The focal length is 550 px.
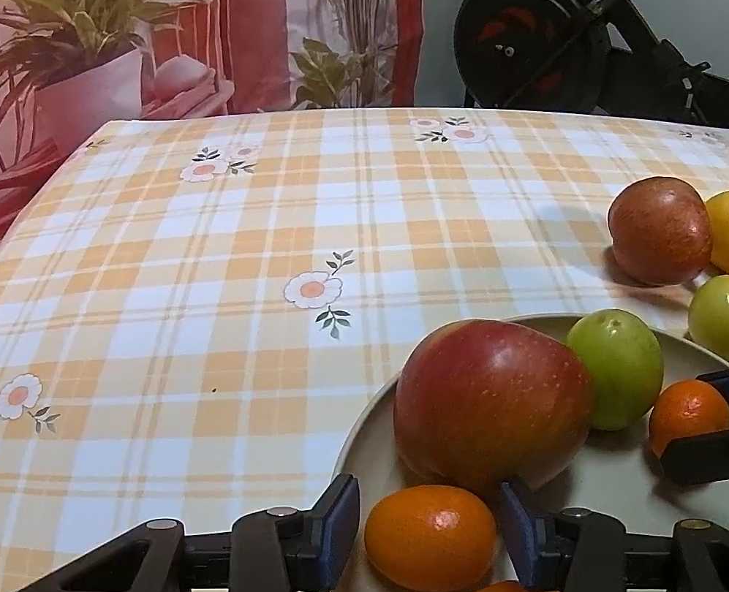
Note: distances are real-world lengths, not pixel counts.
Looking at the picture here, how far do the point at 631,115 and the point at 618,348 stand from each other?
1.291m

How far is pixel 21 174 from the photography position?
480 millimetres

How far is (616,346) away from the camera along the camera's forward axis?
18.6cm

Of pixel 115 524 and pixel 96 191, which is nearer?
pixel 115 524

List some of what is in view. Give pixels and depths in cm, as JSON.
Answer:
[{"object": "beige plate", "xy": [613, 493], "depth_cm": 18.4}, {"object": "checked tablecloth", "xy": [218, 272], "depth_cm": 30.4}, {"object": "exercise bike", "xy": [621, 39], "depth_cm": 118.2}, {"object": "mandarin", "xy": [431, 537], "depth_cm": 14.3}, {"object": "green apple", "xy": [617, 367], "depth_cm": 18.4}, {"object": "red apple", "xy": [489, 405], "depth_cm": 15.7}]

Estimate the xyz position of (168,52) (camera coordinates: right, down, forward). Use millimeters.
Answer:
(-241, -297, 586)

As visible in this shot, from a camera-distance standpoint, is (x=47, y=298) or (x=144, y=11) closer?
(x=47, y=298)

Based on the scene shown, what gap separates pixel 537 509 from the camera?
11.5 centimetres

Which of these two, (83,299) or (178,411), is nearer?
(178,411)

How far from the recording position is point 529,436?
0.155 m

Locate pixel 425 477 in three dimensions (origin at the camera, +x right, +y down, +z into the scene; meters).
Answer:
(0.020, 0.062, 0.180)

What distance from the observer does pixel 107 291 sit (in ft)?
0.973

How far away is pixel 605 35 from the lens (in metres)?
1.160

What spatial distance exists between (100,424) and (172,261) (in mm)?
120

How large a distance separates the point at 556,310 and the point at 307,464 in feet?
0.493

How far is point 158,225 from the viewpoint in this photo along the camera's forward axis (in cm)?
34.8

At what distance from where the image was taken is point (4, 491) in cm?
19.6

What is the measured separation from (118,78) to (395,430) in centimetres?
54.6
